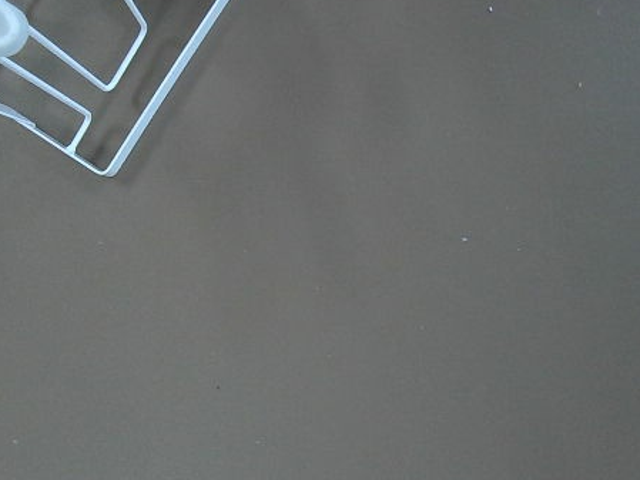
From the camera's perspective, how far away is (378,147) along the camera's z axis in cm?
38.1

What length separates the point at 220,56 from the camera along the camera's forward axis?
15.00 inches

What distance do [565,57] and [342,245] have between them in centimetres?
16.5

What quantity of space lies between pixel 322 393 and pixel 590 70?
0.238 metres

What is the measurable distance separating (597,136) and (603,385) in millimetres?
140

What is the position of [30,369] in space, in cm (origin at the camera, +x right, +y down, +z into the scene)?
(-17.0, 7.6, 38.4)

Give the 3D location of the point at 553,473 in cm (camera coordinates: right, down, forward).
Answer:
(13.1, 13.1, 38.3)

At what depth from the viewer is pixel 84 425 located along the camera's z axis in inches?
15.14

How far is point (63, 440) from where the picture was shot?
385mm

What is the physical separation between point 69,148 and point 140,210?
0.054 metres

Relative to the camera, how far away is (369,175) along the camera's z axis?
1.250 ft

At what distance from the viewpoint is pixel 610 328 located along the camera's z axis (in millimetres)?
381

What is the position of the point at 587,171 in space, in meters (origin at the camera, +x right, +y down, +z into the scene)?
(0.151, -0.039, 0.380)

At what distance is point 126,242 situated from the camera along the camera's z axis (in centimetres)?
38.3

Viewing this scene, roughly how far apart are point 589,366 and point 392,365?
11.0 cm

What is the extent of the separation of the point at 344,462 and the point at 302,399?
0.140ft

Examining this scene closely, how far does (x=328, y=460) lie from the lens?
1.258 feet

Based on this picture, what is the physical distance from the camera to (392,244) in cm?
38.2
